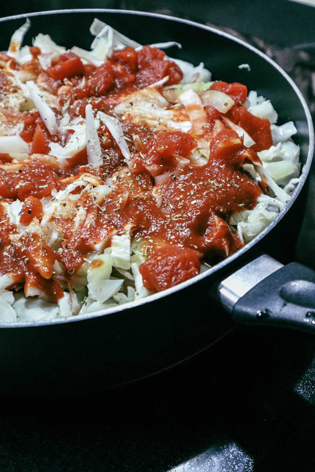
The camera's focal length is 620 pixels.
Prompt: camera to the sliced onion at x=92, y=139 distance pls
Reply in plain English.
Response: About 0.341 m.

